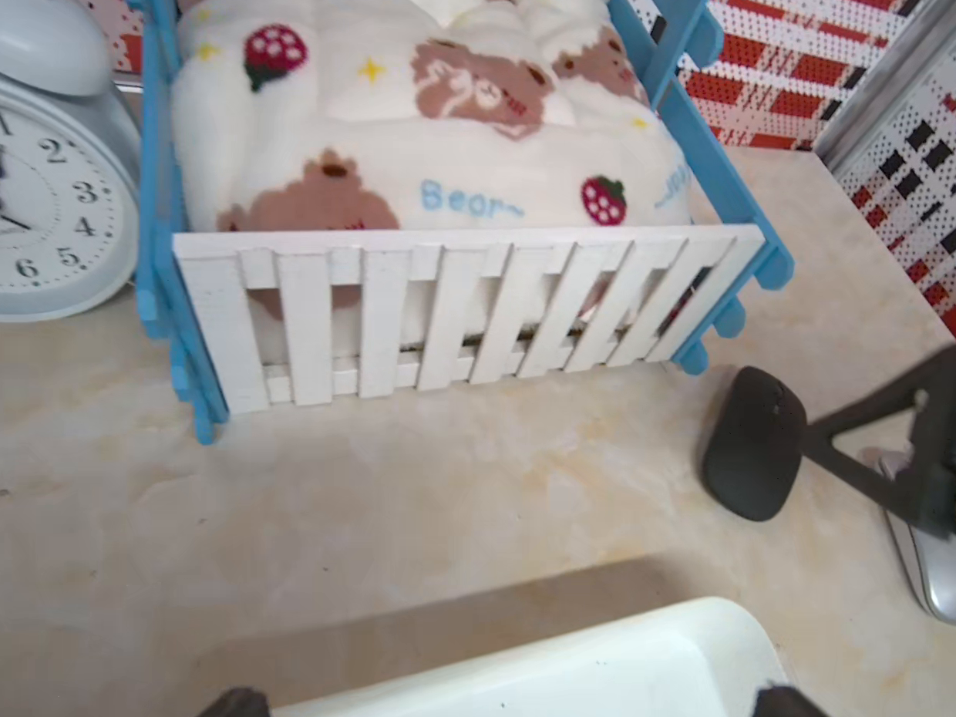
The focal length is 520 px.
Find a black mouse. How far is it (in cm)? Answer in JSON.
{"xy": [752, 458], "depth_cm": 32.7}
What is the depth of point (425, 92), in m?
0.264
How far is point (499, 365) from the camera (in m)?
0.298
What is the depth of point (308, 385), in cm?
25.9
